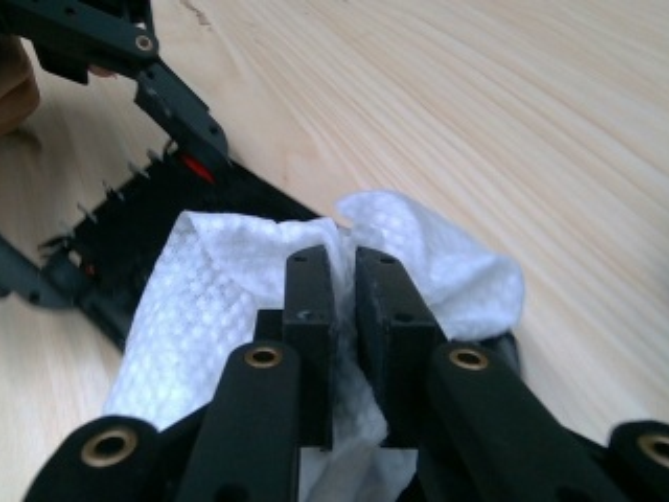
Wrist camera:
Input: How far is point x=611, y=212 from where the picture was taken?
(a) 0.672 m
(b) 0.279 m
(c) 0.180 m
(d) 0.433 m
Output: (c) 0.180 m
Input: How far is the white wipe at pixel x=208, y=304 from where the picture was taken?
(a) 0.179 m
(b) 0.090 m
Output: (b) 0.090 m
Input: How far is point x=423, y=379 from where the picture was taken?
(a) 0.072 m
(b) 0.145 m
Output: (a) 0.072 m
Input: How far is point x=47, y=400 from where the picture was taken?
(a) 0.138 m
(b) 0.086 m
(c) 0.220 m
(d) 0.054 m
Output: (a) 0.138 m
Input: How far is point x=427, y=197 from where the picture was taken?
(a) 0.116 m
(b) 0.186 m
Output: (b) 0.186 m
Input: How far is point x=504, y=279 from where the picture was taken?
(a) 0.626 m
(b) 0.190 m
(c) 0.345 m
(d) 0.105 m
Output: (d) 0.105 m
